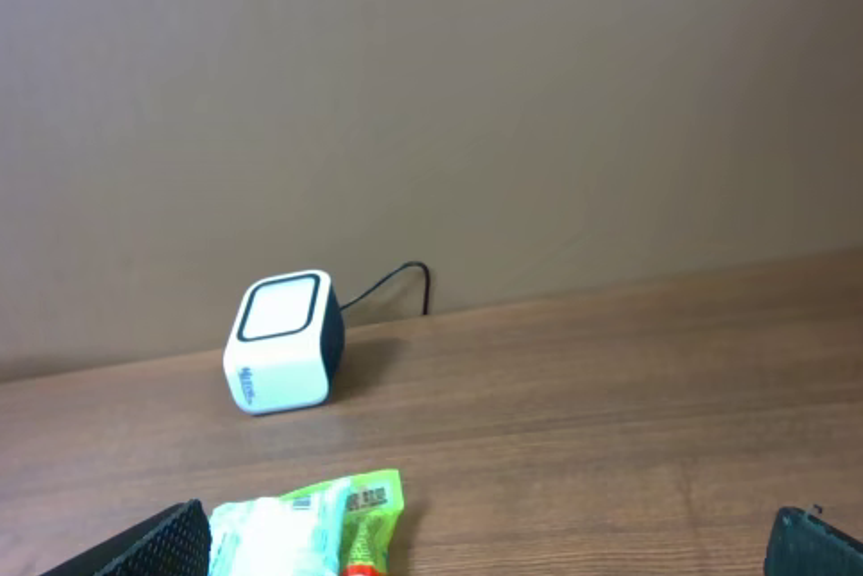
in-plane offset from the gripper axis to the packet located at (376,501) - Left: 0.068 meters, down: 0.172 meters
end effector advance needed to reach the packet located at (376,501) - 0.198 meters
